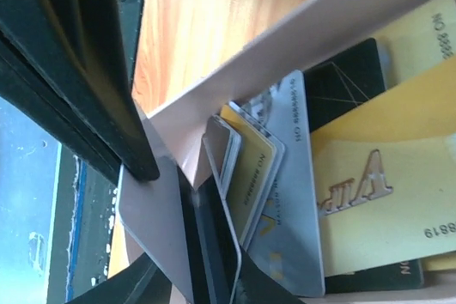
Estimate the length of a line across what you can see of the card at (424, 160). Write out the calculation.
Real span ≈ 5.4 cm
Edges: (409, 80), (443, 253)
Apparent span = √((443 − 409)² + (253 − 80)²) = 176 px
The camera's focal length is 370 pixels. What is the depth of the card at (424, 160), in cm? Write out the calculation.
Distance from the camera = focal length × real span ÷ apparent span = 370 × 5.4 ÷ 176 = 11.4 cm
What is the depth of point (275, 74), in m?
0.157
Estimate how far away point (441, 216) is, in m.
0.108
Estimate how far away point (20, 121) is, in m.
0.491
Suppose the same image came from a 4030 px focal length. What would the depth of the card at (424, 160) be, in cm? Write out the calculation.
Distance from the camera = focal length × real span ÷ apparent span = 4030 × 5.4 ÷ 176 = 123.6 cm
